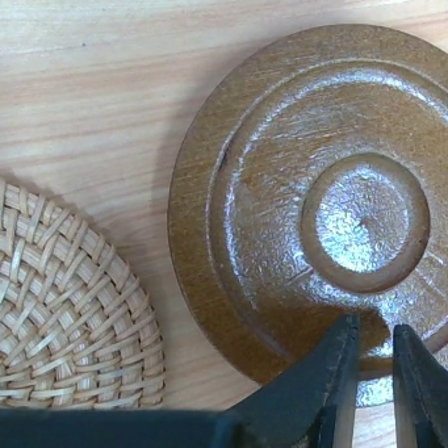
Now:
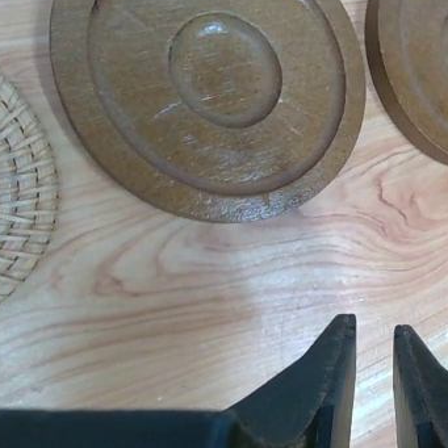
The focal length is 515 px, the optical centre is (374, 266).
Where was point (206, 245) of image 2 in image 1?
hidden
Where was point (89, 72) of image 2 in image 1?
[210, 242]
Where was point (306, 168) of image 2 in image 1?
[446, 336]
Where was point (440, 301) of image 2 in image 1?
out of view
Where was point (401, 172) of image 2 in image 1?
out of view
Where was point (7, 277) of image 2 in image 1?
out of view
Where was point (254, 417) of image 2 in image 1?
on the gripper
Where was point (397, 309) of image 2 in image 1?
out of view
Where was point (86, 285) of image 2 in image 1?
out of view
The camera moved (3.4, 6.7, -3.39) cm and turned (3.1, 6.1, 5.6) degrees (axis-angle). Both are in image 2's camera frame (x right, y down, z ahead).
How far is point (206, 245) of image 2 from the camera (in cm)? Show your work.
In image 1: hidden, so can't triangulate
Depth ≈ 19.0 cm
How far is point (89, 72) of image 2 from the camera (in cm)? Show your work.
In image 1: (210, 242)
Lens distortion: small
With the camera's turn undone = (210, 242) rotated by (-3.1, -6.1, -5.6) degrees = (147, 289)
Shift in y = 289 - 72 = 217 px
Pixels from centre = 289 - 266 = 23 px
Depth = (focal length · move down - pixels from centre · move ahead) / shift = (515 · 6.7 - 23 · (-3.39)) / 217 = (3450.5 - (-77.97)) / 217 = 3528.47 / 217 = 16.3 cm
